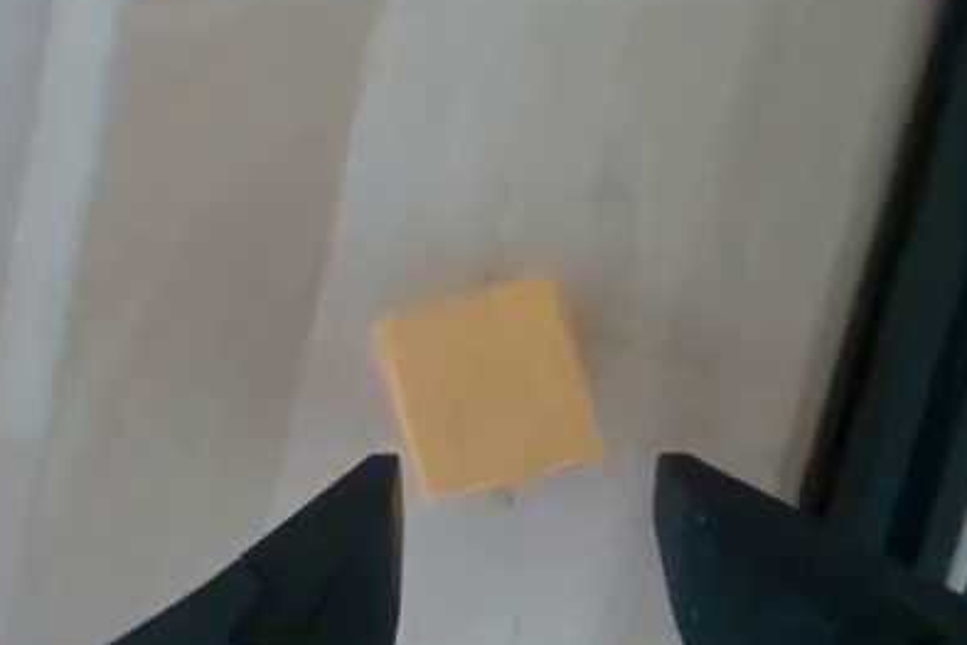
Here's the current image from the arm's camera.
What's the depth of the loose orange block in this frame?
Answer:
The camera is separated from the loose orange block by 12.4 centimetres.
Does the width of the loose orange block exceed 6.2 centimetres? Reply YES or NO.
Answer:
NO
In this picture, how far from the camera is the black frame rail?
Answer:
The camera is separated from the black frame rail by 14.1 centimetres.
